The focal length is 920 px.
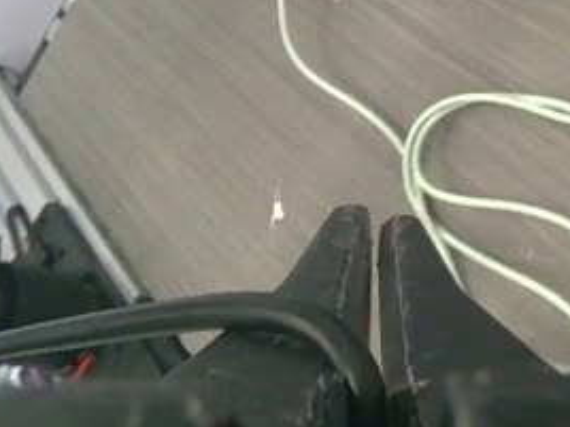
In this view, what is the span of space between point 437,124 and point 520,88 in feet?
0.161

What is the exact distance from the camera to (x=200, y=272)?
0.565 metres

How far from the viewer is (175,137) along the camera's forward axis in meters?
0.612

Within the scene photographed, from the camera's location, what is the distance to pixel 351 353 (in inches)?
3.52

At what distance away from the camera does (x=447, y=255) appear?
0.435 m

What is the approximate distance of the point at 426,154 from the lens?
0.460m

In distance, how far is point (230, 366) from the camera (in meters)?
0.087

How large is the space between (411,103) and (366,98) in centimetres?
3.3

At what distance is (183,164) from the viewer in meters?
0.599

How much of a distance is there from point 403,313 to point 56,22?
0.740 m

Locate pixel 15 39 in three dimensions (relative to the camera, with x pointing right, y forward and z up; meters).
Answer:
(-0.237, 0.839, 0.157)

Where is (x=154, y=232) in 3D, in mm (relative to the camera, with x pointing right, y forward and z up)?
(-81, 605, -11)

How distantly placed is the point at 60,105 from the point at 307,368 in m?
0.669

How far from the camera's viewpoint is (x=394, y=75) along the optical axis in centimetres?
48.5

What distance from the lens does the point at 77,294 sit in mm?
599

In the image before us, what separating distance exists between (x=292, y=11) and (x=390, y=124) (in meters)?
0.117

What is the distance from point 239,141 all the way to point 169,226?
7.6 centimetres

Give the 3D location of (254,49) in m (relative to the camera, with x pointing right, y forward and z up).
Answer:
(-0.018, 0.573, 0.103)
